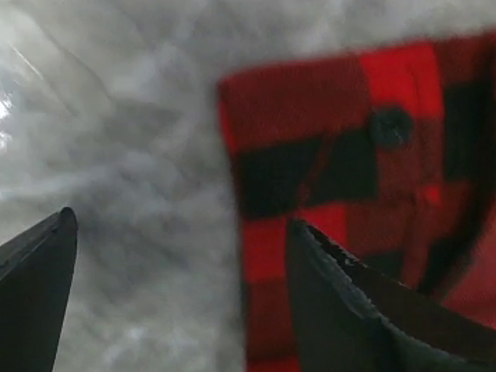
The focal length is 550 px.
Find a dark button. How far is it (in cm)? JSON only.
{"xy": [390, 123], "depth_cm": 14.8}
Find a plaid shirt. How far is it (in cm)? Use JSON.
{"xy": [421, 151], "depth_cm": 15.2}
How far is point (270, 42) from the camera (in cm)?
14.2
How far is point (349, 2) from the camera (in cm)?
14.1
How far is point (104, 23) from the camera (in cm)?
13.6
